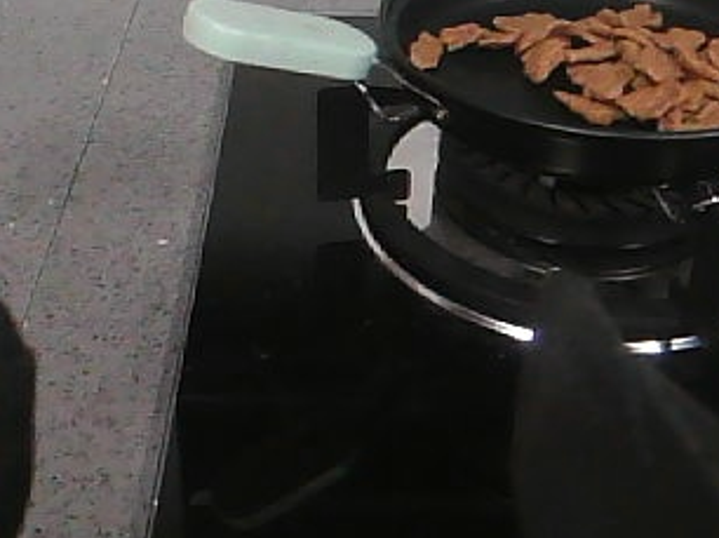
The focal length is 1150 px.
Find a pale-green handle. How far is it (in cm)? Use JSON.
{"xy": [233, 31], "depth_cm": 34.8}
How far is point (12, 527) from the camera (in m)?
0.11
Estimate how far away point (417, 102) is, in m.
0.39
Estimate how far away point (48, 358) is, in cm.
39.8
